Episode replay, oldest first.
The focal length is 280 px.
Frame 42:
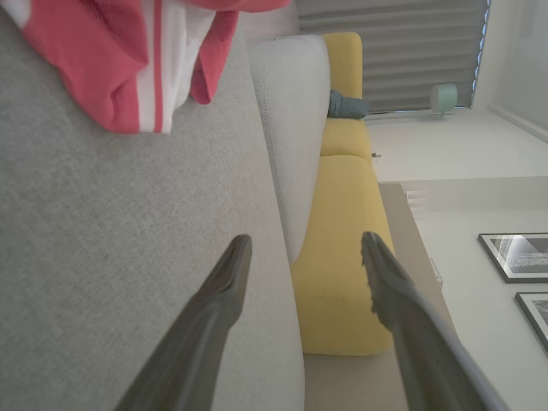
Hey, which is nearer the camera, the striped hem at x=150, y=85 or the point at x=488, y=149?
the striped hem at x=150, y=85

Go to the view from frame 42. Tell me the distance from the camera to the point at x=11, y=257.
0.11 meters

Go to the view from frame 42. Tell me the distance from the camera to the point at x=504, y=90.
3.04 meters

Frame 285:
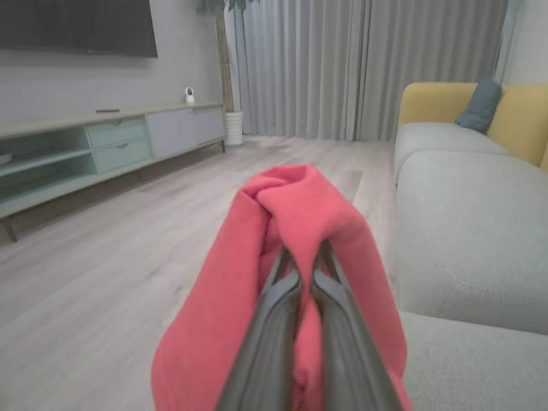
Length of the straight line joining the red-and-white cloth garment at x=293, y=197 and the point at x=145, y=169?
2.70 meters

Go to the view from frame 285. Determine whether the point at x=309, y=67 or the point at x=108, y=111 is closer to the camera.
the point at x=108, y=111

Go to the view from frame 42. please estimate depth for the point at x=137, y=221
0.16 meters

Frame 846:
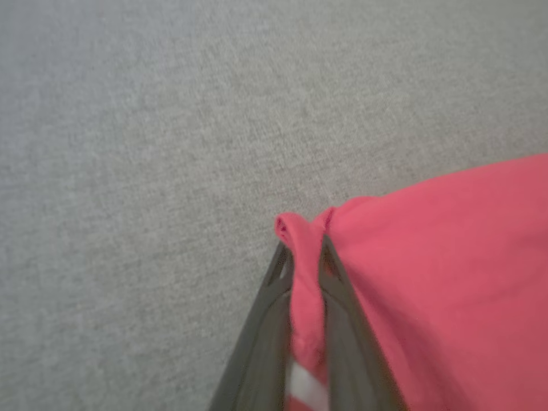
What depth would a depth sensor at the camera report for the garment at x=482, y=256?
0.10 meters

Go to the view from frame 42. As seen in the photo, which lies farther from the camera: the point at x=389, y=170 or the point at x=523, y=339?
the point at x=389, y=170

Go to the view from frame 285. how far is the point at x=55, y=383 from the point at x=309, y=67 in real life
3.63 meters

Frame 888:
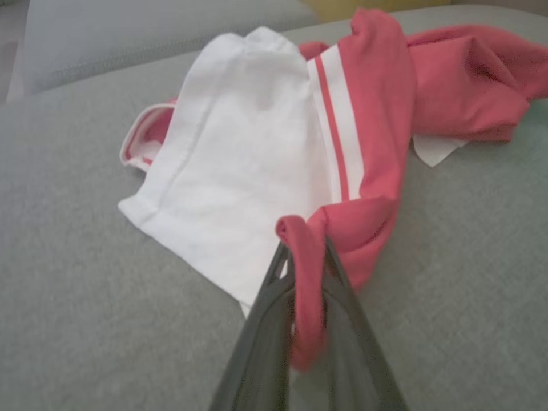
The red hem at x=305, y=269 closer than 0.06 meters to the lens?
no

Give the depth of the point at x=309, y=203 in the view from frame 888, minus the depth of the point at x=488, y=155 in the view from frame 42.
-1.99 meters

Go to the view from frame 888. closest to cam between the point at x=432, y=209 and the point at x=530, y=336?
the point at x=530, y=336

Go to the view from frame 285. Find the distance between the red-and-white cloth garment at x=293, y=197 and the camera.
0.10 meters

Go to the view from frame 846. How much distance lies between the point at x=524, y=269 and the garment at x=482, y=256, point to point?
0.02 meters

